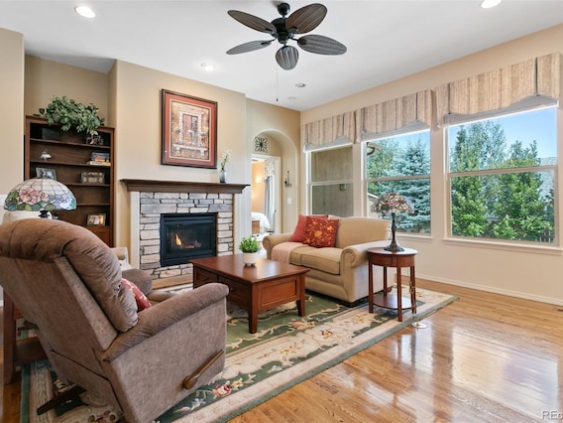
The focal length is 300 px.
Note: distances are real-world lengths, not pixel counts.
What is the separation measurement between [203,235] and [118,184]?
144 centimetres

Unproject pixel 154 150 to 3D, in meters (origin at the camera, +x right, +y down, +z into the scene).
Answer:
(-1.84, -0.88, 4.42)

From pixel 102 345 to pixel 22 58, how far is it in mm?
3876

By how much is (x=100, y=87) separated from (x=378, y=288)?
15.5 ft

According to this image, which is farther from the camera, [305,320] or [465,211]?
[465,211]

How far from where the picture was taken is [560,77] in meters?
3.13

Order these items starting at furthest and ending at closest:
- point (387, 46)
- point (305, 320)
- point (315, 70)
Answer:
point (315, 70)
point (387, 46)
point (305, 320)

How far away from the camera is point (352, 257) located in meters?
2.99

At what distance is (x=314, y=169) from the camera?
243 inches

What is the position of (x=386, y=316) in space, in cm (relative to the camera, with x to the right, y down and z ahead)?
(101, 100, 288)

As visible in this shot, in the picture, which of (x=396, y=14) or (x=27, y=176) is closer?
(x=396, y=14)

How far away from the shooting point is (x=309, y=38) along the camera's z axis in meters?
2.78

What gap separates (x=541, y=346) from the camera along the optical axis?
2.26m

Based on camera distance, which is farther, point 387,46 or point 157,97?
point 157,97

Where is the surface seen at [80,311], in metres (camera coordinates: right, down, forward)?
(-0.78, 0.39, 1.19)

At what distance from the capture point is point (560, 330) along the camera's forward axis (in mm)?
2544

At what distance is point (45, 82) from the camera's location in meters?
4.10

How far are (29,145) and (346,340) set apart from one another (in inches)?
165

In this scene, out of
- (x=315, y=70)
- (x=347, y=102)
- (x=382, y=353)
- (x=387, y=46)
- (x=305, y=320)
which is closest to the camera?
(x=382, y=353)

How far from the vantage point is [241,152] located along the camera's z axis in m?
5.25

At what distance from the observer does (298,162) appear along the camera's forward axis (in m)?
6.28

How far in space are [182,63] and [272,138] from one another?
260cm

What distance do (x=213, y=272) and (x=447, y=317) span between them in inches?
90.3
